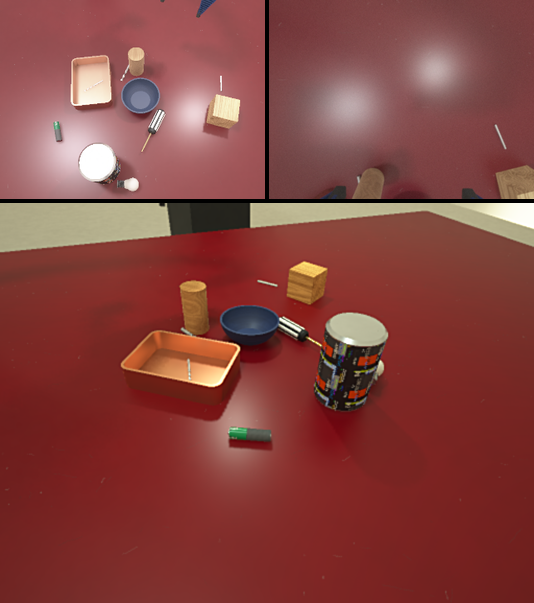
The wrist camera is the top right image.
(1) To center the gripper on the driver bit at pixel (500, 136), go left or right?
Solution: Right, no doubt.
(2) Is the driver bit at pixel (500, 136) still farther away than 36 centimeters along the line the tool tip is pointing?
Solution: No.
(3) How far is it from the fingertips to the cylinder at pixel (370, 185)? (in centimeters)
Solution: My estimate: 15 centimeters.
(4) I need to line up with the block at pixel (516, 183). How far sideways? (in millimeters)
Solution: Best guess: 175 millimeters right.
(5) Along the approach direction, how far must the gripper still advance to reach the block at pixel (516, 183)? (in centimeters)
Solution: 14 centimeters along the approach axis.
